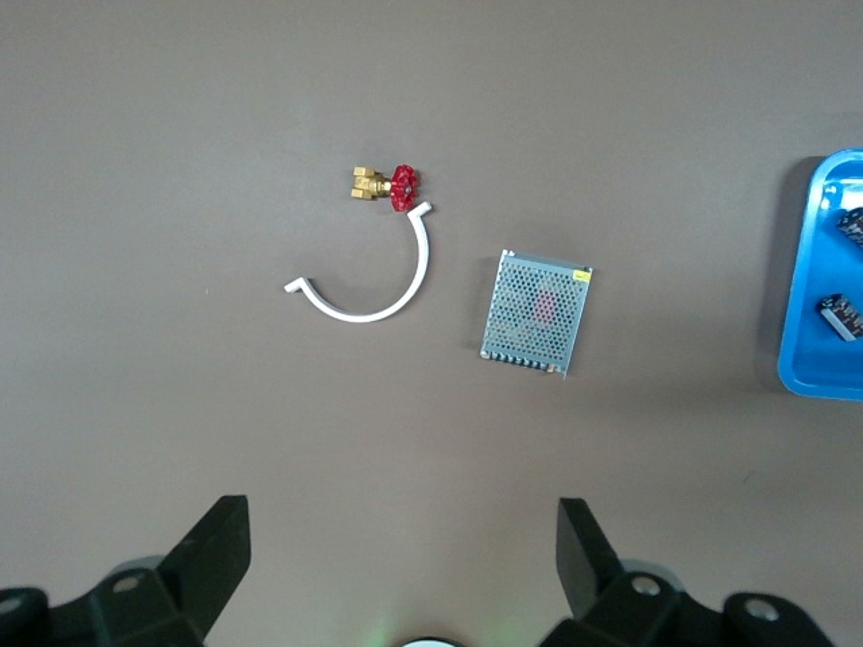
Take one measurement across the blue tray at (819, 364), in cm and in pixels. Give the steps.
True size ≈ 25.1 cm
Edge pixels: (820, 165), (820, 396)
Apparent size = 396 - 165 = 231 px
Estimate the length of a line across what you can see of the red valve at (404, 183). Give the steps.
True size ≈ 5.0 cm
Edge pixels: (397, 211), (409, 166)
Apparent size = sqrt((409 - 397)^2 + (211 - 166)^2) = 47 px
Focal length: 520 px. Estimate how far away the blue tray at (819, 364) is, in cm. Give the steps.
Depth = focal length * true size / apparent size = 520 * 25.1 / 231 = 56.5 cm
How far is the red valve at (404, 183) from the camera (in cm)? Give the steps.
Depth = focal length * true size / apparent size = 520 * 5.0 / 47 = 55.3 cm
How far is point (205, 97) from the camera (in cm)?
61.7
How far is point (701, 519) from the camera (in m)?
0.643
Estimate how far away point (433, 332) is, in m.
0.637
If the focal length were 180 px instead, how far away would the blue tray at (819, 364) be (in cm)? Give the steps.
Depth = focal length * true size / apparent size = 180 * 25.1 / 231 = 19.6 cm
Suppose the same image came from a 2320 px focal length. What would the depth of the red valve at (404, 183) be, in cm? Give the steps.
Depth = focal length * true size / apparent size = 2320 * 5.0 / 47 = 246.8 cm
